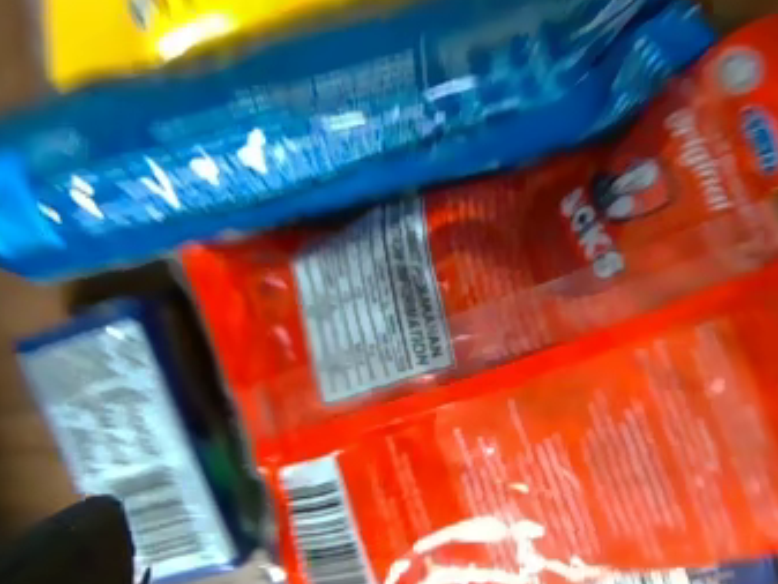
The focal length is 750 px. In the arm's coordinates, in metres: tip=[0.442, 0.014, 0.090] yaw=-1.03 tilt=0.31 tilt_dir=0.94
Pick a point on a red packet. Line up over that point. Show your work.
Red packet: at (608, 398)
Going straight down, the gripper lands at: (517, 421)
Gap right in the image: about 0.017 m
Gap up in the image: about 0.005 m
Image right, in the arm's axes = (cos(yaw), sin(yaw)) = (cos(-1.03), sin(-1.03)) = (0.515, -0.857)
Image up, in the arm's axes = (-sin(yaw), cos(yaw)) = (0.857, 0.515)
Move = gap right * image right + gap up * image up = 0.017 * (0.515, -0.857) + 0.005 * (0.857, 0.515) = (0.013, -0.012) m
New position = tip + move = (0.442, 0.014) + (0.013, -0.012) = (0.455, 0.002) m
Length of the move = sqrt(0.013^2 + (-0.012)^2) = 0.018 m
Lined up before moving (within 0.02 m)? 0.018 < 0.02, so yes
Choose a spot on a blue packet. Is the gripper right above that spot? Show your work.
Blue packet: at (308, 121)
Going straight down, the gripper lands at: (517, 421)
Gap right in the image: about -0.043 m
Gap up in the image: about 0.057 m
Image right, in the arm's axes = (cos(yaw), sin(yaw)) = (cos(-1.03), sin(-1.03)) = (0.515, -0.857)
Image up, in the arm's axes = (-sin(yaw), cos(yaw)) = (0.857, 0.515)
Move = gap right * image right + gap up * image up = -0.043 * (0.515, -0.857) + 0.057 * (0.857, 0.515) = (0.027, 0.066) m
New position = tip + move = (0.442, 0.014) + (0.027, 0.066) = (0.469, 0.080) m
Length of the move = sqrt(0.027^2 + 0.066^2) = 0.071 m
Lined up (within 0.02 m)? 0.071 >= 0.02, so no
